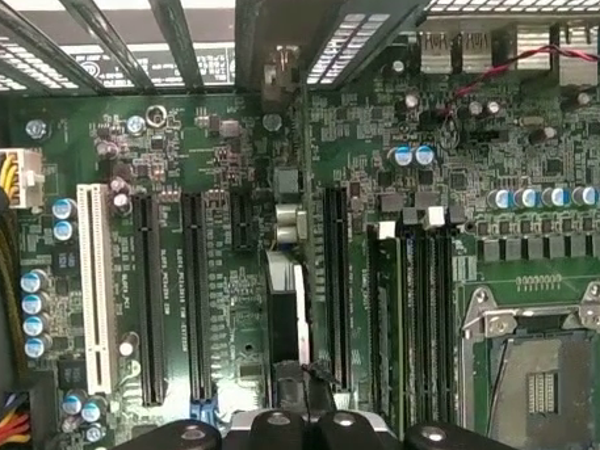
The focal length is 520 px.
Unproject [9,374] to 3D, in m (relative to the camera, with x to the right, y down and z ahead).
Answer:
(-0.122, 0.063, 0.212)

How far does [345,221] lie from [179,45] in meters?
0.10

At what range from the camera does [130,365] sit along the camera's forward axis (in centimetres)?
22.0

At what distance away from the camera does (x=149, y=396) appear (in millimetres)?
220

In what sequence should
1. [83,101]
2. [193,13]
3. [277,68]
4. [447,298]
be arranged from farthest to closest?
[447,298] > [83,101] > [277,68] > [193,13]

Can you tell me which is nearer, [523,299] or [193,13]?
[193,13]

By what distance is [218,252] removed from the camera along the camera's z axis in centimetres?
22.4

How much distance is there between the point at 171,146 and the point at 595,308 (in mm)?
207

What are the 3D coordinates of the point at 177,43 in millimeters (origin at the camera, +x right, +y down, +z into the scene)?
(-37, -55, 155)

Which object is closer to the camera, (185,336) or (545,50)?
(545,50)

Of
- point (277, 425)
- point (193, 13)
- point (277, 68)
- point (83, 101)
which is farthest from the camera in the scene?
point (83, 101)

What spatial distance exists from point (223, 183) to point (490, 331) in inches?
5.40

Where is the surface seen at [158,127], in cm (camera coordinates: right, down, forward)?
(-6.1, -4.2, 21.9)

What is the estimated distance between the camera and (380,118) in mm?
231

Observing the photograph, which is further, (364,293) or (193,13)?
(364,293)

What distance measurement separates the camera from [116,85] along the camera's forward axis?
203 millimetres

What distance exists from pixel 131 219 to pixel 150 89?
5.6 cm

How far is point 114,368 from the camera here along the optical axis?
0.22 metres

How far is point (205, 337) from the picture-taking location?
22.4 centimetres

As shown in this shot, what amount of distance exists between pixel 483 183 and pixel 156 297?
6.08 inches

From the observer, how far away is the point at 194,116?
221mm

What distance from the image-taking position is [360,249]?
9.12 inches

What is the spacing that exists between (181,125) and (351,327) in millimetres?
116
